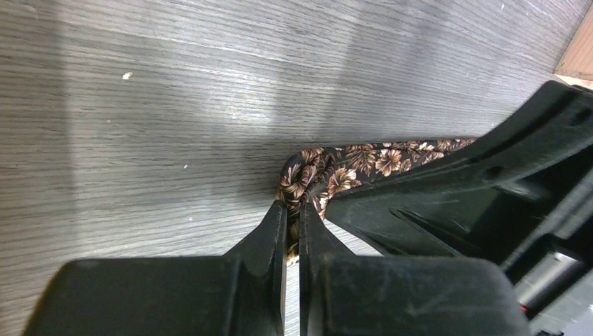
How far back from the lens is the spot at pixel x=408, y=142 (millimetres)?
Depth: 224 millimetres.

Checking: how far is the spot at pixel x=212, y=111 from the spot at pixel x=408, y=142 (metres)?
approx 0.149 metres

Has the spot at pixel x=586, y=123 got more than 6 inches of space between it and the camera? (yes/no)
No.

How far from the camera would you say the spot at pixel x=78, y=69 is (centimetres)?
Estimated at 10.2 centimetres.

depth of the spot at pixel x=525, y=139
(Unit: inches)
That's 4.7 inches.

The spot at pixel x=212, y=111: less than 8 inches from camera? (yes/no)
Yes.

